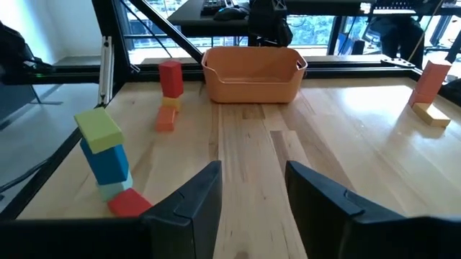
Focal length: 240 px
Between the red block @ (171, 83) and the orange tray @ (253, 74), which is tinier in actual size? the red block
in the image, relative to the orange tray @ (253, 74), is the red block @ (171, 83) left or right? left
